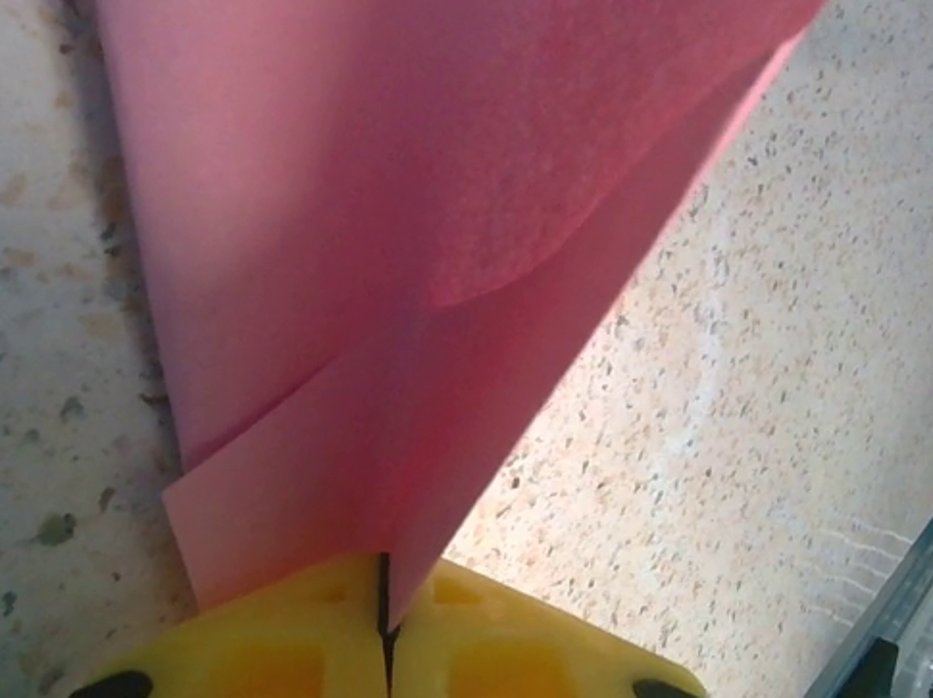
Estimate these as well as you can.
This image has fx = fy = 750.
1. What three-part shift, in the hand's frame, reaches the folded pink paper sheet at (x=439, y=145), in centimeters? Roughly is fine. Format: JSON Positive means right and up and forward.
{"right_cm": 0, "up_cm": 5, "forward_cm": 1}
